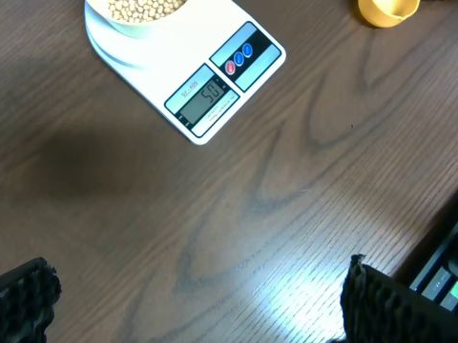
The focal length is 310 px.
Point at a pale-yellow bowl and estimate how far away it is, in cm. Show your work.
Location: (385, 13)
Opposite edges: (362, 13), (413, 13)
Apparent size = 413 - 362 = 51 px
Physical size ≈ 5.6 cm
Distance from the camera = focal length · physical size / apparent size = 310 · 5.6 / 51 = 34.0 cm
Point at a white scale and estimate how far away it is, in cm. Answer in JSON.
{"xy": [197, 76], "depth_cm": 34.2}
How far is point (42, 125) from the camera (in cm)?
35.3
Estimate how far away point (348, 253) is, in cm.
33.4
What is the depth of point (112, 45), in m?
0.333
